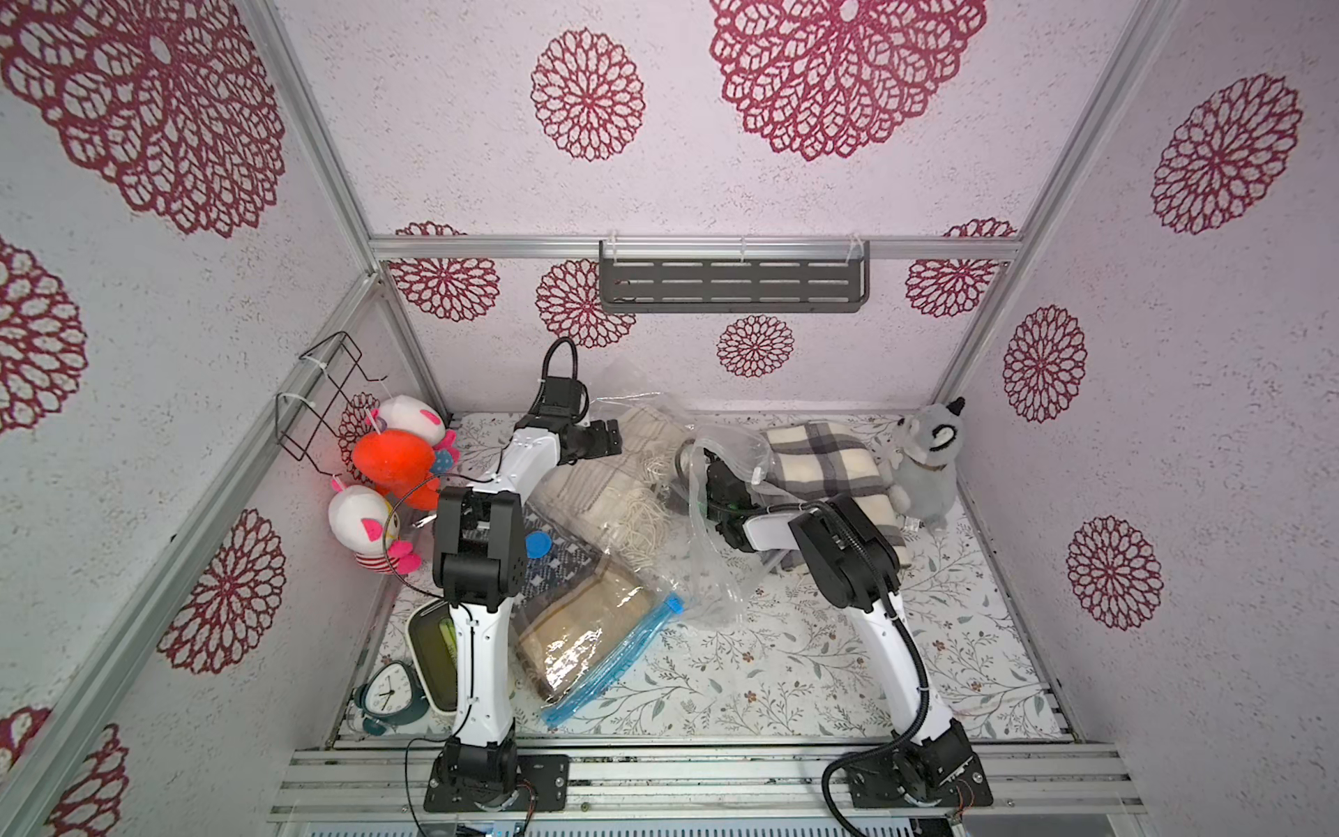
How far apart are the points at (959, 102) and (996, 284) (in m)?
0.36
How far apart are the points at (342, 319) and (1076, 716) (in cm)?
138.8
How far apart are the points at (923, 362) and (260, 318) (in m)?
1.23
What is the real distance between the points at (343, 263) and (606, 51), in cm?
56.2
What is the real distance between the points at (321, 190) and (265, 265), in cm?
20.5
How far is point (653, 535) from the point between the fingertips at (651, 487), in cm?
11.3
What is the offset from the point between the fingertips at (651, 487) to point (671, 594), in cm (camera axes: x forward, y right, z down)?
-16.5, 4.2, 17.9
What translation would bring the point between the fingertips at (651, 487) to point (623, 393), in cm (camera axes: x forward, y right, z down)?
16.0, -6.9, -21.4
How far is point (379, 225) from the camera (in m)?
0.93
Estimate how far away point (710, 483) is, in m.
0.91
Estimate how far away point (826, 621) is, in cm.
91.7
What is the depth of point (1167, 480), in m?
0.71
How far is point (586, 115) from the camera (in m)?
0.80
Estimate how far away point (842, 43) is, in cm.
73.2
